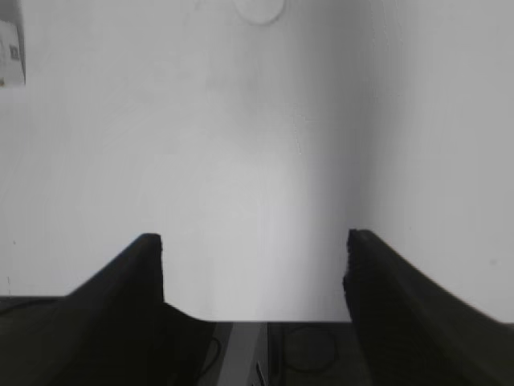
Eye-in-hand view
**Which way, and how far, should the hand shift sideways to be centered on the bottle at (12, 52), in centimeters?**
19.7cm left.

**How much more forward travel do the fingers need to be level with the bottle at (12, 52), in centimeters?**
Around 24.9cm.

